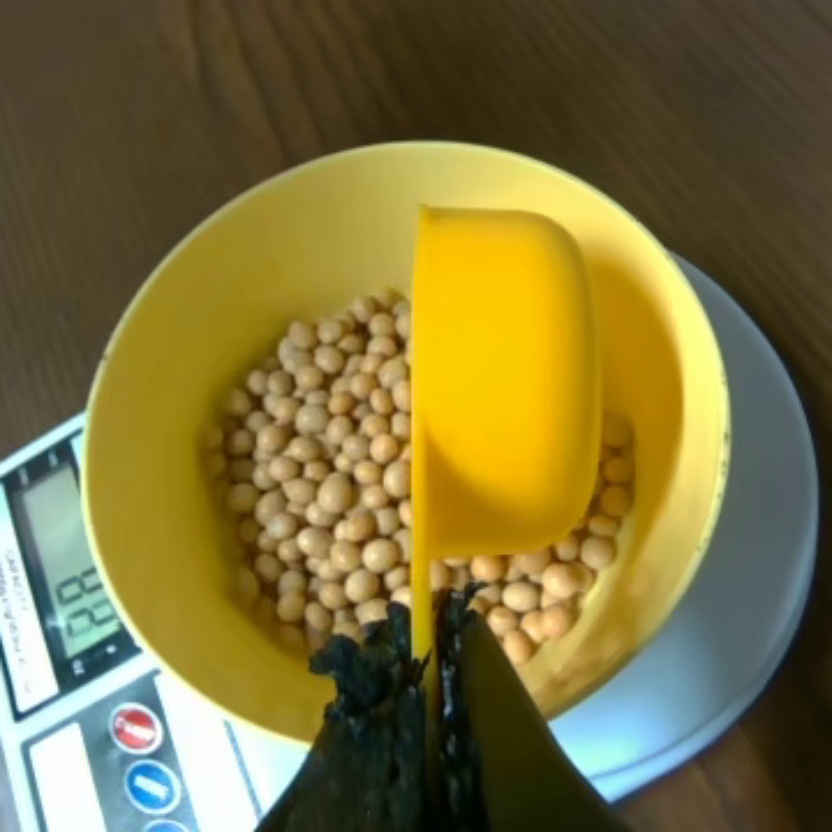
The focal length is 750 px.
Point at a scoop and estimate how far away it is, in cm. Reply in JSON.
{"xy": [502, 350], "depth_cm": 11.2}
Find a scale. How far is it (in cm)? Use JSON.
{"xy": [128, 759], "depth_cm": 18.3}
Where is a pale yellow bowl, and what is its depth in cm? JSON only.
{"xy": [303, 243], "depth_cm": 17.2}
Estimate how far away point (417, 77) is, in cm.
27.7
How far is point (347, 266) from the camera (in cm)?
18.1
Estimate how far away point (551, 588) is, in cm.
15.4
